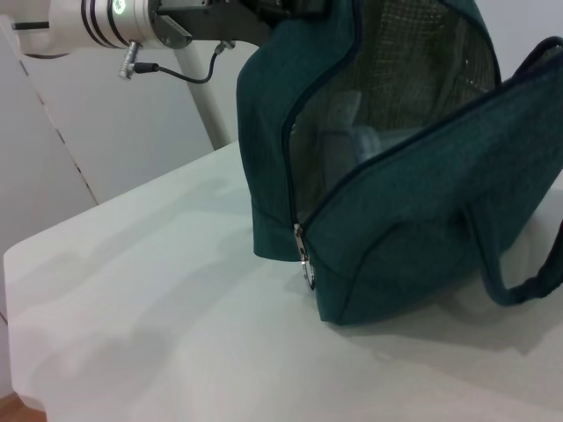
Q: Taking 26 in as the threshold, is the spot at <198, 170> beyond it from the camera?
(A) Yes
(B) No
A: A
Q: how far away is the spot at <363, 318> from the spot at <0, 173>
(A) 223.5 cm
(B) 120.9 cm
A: B
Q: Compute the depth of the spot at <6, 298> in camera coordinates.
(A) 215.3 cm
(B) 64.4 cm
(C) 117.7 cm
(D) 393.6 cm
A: B
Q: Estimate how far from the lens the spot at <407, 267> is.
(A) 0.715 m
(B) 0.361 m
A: B
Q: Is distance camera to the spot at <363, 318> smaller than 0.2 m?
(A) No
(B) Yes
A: A
